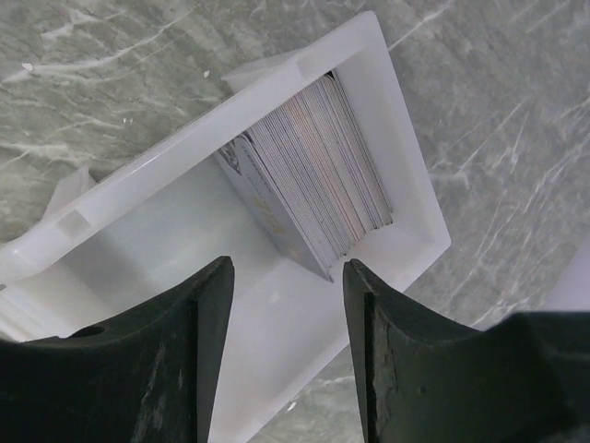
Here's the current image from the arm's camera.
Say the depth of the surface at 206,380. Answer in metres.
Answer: 0.102 m
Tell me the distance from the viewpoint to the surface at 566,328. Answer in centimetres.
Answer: 3.3 cm
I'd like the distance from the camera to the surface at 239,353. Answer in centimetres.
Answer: 18.2 cm
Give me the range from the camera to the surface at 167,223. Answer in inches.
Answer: 7.5 in
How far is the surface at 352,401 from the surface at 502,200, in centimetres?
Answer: 22.8 cm
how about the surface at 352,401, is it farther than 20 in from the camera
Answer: no
